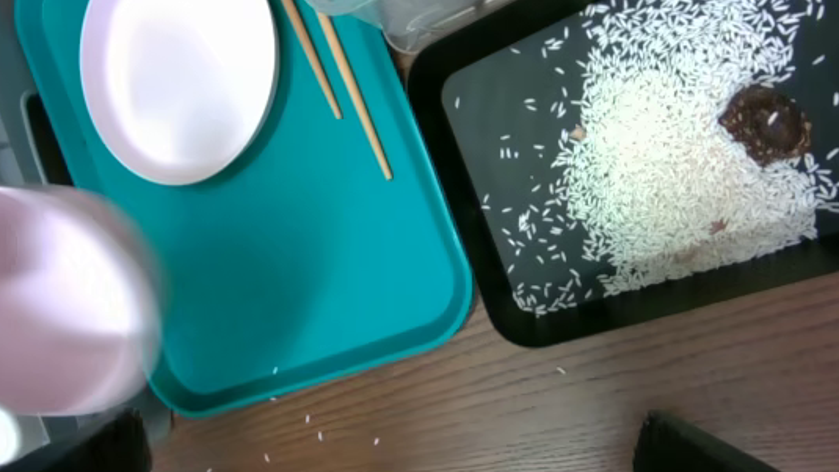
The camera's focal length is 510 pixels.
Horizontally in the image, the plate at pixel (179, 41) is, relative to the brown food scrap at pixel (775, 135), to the left.
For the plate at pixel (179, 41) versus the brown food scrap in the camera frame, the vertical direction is up.
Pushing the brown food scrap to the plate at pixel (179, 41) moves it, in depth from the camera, farther
